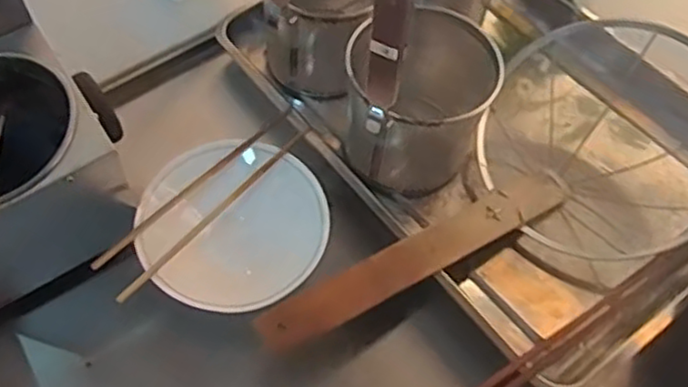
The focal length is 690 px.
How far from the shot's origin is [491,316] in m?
0.72

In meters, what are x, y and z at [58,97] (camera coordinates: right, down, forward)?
(-0.263, -0.088, 0.610)

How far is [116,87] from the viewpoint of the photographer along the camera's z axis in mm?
810

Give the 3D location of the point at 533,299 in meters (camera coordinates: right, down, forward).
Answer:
(0.191, 0.108, 0.732)

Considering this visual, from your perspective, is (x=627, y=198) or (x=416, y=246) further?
(x=627, y=198)

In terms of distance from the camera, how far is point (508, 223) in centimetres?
72.9

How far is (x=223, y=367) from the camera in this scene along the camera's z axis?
72.8 cm

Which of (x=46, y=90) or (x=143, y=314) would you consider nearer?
(x=46, y=90)

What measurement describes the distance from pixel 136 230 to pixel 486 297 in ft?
1.19

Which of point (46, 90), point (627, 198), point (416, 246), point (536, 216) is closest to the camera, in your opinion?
point (46, 90)

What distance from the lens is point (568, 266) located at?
746 mm

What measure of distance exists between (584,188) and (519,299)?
0.622 ft

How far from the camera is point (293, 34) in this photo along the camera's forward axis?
77.6 cm

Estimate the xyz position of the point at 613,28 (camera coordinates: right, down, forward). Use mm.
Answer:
(295, -182, 799)

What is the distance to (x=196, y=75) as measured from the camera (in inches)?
35.11

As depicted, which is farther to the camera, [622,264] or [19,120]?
[622,264]

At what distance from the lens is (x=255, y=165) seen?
71.5cm

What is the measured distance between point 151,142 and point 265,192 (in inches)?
8.21

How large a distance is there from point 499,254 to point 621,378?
0.560ft

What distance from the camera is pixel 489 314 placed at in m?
0.72

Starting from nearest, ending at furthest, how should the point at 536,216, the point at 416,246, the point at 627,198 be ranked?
the point at 416,246, the point at 536,216, the point at 627,198

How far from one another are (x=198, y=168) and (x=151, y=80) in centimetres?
18.7

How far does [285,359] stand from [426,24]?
0.39 meters
